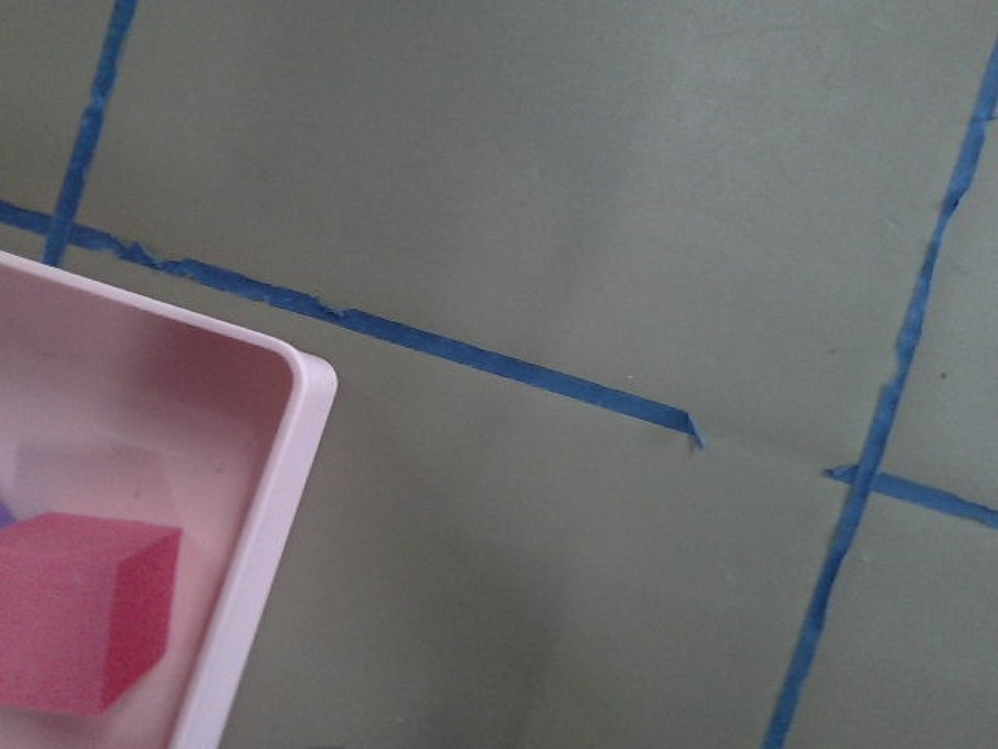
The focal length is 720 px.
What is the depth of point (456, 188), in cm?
33.7
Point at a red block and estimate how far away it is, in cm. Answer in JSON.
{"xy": [84, 581], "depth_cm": 28.0}
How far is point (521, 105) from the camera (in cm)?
33.7
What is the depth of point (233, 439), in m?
0.337
